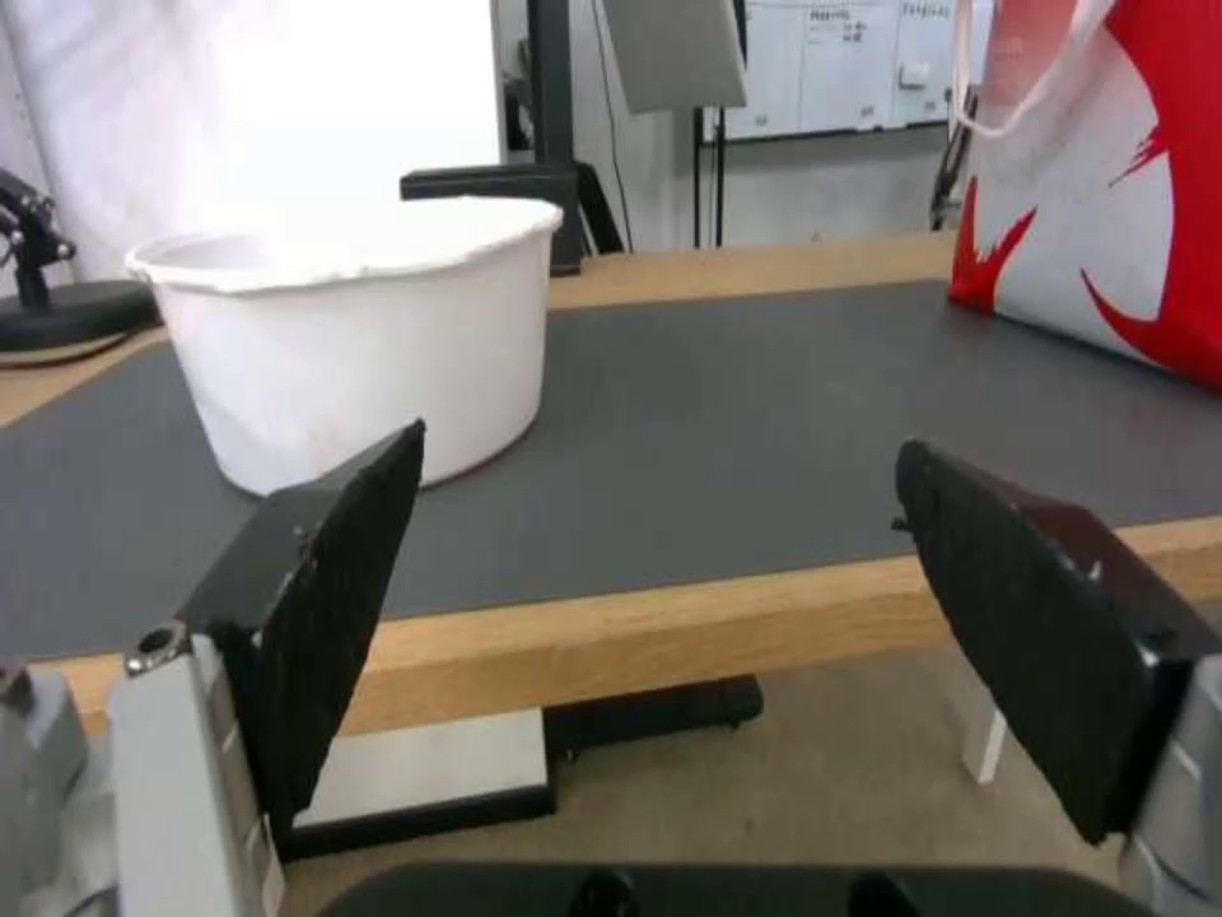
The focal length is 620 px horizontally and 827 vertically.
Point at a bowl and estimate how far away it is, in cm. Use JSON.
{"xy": [355, 330], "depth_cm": 27.4}
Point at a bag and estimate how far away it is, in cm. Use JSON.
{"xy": [1120, 215], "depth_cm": 37.9}
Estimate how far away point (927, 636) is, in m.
0.263
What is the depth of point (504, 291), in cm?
31.3
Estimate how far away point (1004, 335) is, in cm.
48.8
